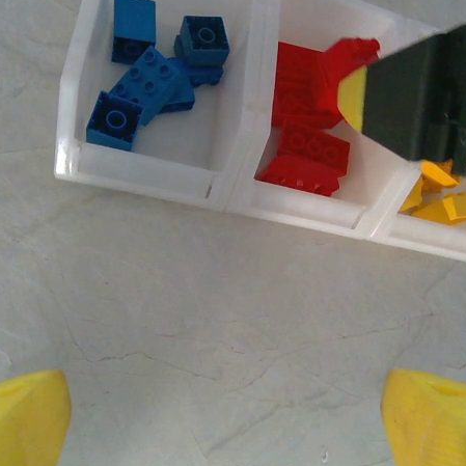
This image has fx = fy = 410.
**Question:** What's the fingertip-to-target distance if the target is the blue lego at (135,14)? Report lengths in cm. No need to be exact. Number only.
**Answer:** 31

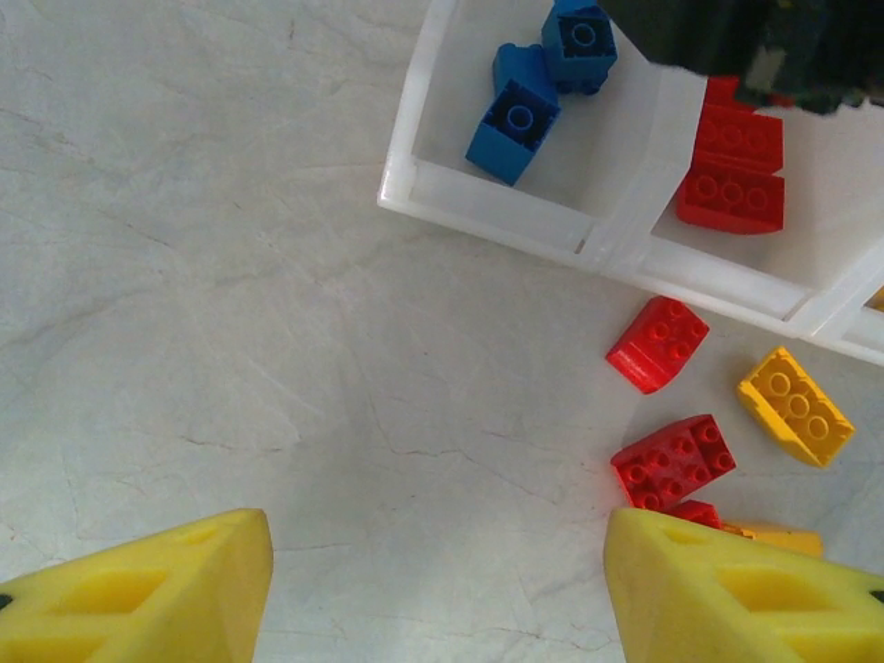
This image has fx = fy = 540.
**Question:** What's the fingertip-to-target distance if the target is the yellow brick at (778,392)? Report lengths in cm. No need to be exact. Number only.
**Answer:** 28

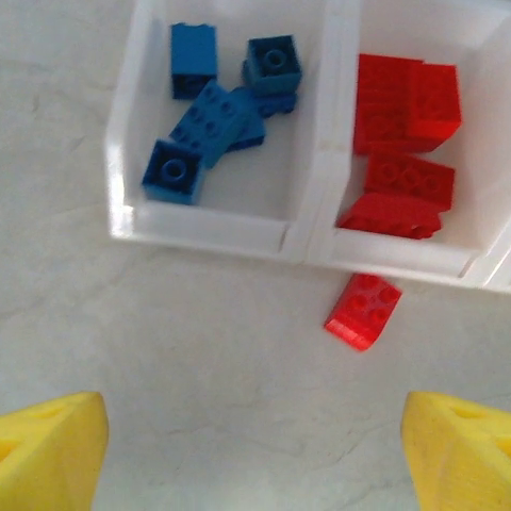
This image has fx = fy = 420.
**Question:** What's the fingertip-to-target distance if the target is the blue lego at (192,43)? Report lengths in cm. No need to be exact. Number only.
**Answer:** 27

